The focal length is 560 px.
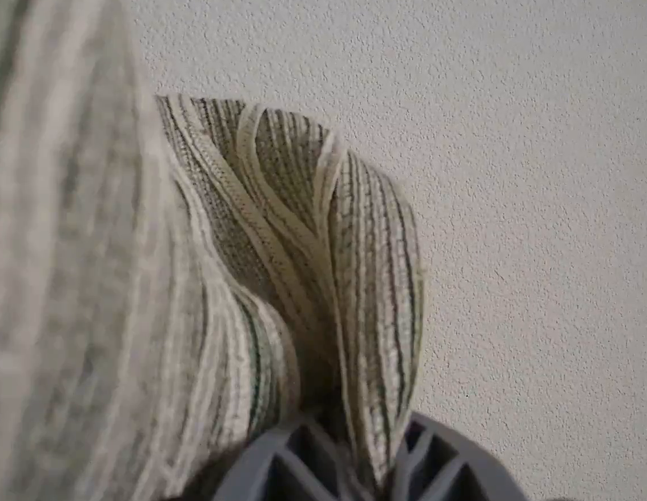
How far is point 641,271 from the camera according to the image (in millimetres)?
471

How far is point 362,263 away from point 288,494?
45 mm

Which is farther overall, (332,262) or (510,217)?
(510,217)

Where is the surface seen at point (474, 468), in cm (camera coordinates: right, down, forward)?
(2.5, 3.7, 8.9)

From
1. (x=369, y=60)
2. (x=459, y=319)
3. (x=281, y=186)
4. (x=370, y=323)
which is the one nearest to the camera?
(x=370, y=323)

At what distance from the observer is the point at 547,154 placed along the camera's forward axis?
432 millimetres

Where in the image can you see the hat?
[320, 257]

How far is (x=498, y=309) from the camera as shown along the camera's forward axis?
0.426m

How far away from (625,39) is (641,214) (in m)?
0.156

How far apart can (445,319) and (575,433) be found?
6.87 inches

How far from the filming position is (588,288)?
45.3 cm

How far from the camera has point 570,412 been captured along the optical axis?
0.456 metres

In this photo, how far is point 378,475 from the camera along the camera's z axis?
9.5 centimetres

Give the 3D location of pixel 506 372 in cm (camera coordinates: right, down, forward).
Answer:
(14.6, 9.8, 43.2)

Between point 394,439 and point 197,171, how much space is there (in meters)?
0.080

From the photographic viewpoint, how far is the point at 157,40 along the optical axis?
0.341m

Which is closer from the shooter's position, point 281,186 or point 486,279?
point 281,186

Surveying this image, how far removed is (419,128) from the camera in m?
0.396
